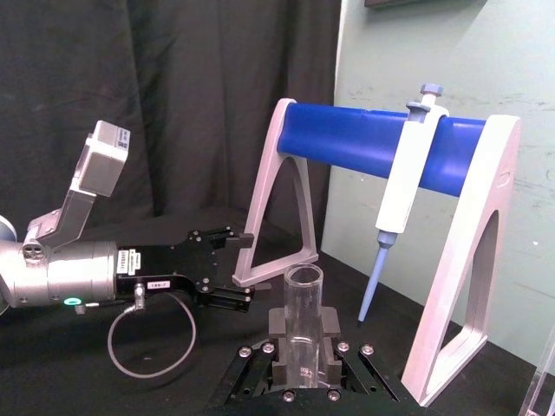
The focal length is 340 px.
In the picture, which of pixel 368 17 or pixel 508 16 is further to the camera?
pixel 368 17

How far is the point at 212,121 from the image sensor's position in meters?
0.798

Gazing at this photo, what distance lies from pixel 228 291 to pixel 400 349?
0.758 feet

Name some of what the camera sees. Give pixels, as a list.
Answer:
- test tube [304, 321]

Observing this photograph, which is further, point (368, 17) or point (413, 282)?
point (413, 282)

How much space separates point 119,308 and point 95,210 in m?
0.342

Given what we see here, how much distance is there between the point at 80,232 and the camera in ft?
0.914

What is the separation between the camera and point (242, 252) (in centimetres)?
51.6

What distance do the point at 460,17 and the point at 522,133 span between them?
0.253 m

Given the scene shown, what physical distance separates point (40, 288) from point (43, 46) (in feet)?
1.571

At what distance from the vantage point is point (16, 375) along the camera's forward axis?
13.90 inches

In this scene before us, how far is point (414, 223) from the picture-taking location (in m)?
0.829

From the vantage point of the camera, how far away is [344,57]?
34.74 inches

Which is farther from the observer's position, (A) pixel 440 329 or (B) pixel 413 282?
(B) pixel 413 282

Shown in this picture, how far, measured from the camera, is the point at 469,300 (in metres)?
0.398

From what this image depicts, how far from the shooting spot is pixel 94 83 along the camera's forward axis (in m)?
0.626

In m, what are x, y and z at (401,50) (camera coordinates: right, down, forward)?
(0.279, -0.355, 0.759)

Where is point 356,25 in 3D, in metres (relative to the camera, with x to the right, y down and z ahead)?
(0.197, -0.451, 0.832)
